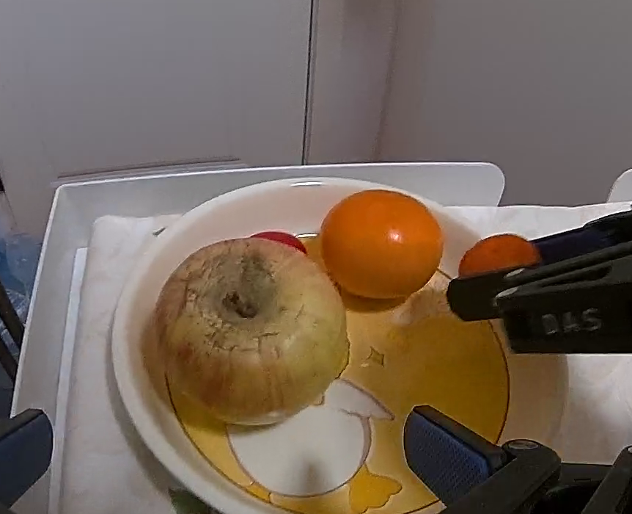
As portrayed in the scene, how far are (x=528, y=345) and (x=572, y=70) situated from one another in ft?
1.972

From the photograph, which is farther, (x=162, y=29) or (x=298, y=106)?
(x=298, y=106)

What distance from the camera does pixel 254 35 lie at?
3.573ft

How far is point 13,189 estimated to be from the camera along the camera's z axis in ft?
3.879

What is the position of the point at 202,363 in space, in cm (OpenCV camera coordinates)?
(-3.8, 3.6, 17.9)

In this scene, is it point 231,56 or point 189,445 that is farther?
point 231,56

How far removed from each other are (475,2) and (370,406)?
79.3 centimetres

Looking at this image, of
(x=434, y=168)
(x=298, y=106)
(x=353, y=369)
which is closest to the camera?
(x=353, y=369)

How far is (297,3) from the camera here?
1059mm

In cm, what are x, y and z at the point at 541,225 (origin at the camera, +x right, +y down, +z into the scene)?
(15.2, -2.3, 34.5)

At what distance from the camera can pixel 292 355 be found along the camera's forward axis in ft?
0.597

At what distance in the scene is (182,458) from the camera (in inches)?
6.88

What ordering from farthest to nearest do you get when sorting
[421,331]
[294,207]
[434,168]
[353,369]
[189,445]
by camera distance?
[434,168] > [294,207] > [421,331] > [353,369] > [189,445]

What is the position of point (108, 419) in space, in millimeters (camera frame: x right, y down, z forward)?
(-84, 67, 206)

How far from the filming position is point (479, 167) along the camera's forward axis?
32.6 centimetres

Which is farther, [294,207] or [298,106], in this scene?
[298,106]

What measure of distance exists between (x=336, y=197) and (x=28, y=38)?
0.979 metres

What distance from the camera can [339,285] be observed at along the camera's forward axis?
0.920 ft

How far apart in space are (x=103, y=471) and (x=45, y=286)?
0.291 ft

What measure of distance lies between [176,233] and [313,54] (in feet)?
3.267

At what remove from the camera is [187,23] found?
1.034m

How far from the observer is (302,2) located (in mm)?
1059

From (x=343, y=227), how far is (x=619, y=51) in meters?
0.491
